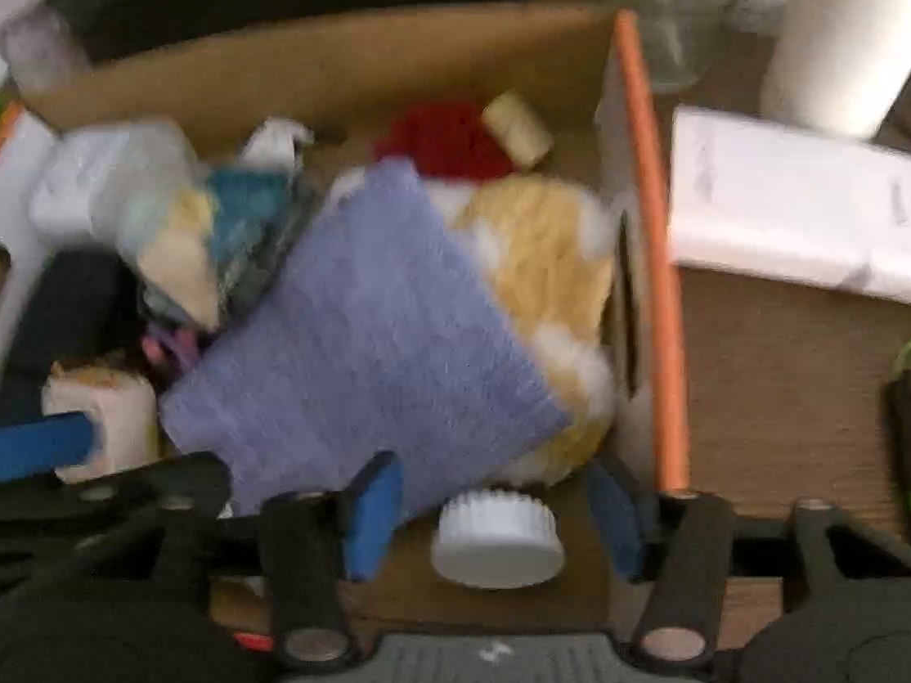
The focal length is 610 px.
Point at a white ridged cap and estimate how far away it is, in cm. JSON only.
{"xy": [496, 538], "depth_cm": 16.4}
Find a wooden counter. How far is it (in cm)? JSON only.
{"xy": [783, 387], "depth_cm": 22.1}
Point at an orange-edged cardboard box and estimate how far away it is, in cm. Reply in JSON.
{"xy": [652, 256], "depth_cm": 17.0}
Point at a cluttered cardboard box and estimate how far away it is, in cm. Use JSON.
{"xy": [365, 60], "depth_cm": 24.0}
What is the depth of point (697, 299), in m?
0.239
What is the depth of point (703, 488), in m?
0.209
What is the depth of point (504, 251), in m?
0.188
